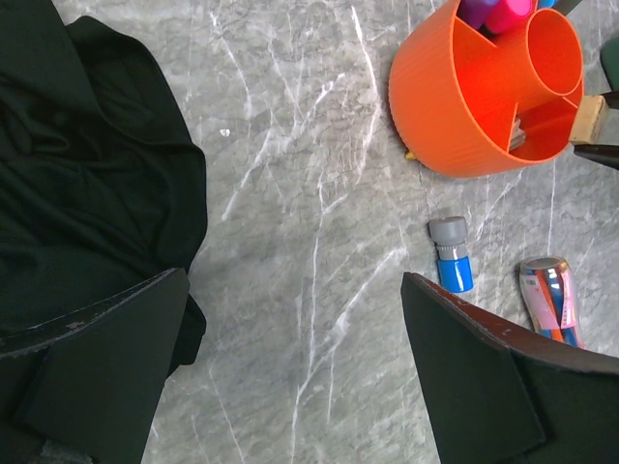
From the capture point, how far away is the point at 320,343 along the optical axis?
0.310 metres

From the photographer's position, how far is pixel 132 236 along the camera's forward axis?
0.239 meters

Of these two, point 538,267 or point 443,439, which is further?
point 538,267

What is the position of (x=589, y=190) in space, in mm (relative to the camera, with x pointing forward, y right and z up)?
(470, 353, 55)

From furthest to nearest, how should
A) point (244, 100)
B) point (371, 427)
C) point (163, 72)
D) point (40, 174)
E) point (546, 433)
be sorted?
1. point (371, 427)
2. point (244, 100)
3. point (163, 72)
4. point (40, 174)
5. point (546, 433)

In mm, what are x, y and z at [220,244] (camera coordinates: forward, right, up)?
(282, -65, -7)

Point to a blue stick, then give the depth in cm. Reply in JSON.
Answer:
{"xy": [452, 253], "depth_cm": 34.2}

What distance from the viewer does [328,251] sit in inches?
12.50

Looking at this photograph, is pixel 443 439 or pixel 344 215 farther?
pixel 344 215

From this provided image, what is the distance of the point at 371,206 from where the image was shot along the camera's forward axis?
13.28 inches

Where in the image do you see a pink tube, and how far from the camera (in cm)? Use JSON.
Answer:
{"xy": [551, 301], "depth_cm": 37.2}

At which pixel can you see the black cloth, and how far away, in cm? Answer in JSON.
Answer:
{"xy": [88, 164], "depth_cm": 22.9}

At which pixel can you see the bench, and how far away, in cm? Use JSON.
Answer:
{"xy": [291, 145], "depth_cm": 30.9}

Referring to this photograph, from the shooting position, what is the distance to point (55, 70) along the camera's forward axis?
210 mm

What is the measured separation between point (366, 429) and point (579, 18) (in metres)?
0.559

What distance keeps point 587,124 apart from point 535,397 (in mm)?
273

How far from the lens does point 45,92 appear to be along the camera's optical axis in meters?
0.208

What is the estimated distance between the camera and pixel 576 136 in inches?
10.44

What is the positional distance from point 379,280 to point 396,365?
0.079 meters

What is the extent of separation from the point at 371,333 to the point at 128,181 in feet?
0.747

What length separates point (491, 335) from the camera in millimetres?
83
